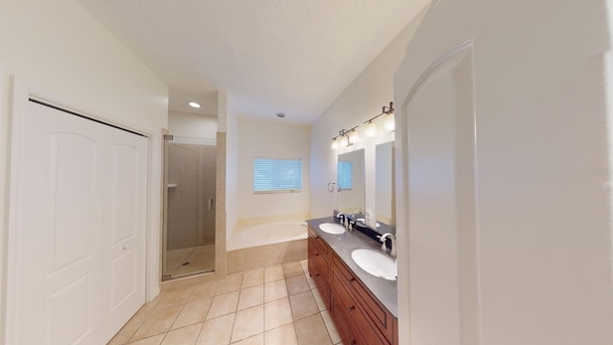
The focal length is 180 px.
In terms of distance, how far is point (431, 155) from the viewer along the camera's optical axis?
1.36 feet

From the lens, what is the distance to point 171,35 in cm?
143

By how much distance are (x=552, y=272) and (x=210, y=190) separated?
3103mm

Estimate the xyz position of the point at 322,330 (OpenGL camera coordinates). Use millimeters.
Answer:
(138, -1399, -1586)

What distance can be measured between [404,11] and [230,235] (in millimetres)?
3239

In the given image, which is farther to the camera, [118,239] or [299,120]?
[299,120]

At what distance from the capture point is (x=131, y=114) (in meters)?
1.62

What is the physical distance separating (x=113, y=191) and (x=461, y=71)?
89.6 inches

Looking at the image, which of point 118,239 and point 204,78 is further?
point 204,78

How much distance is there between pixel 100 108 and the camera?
134 cm

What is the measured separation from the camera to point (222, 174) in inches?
91.6

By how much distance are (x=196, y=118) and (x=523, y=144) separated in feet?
12.0

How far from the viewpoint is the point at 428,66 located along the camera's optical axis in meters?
0.43

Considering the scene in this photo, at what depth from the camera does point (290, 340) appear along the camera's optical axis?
1.50 metres

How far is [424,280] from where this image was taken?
448 mm

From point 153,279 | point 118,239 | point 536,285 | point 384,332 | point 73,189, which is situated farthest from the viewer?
point 153,279

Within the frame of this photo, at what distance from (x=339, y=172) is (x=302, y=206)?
1560 mm

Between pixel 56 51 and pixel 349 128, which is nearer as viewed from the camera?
pixel 56 51

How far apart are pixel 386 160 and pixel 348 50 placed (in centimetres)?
104

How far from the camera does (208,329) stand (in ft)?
5.31

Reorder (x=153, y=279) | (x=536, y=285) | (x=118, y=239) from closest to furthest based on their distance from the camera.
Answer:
(x=536, y=285), (x=118, y=239), (x=153, y=279)

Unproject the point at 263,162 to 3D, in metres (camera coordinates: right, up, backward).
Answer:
(-0.86, 0.20, -3.53)

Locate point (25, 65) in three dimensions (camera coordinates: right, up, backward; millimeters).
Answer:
(-1499, 572, -940)
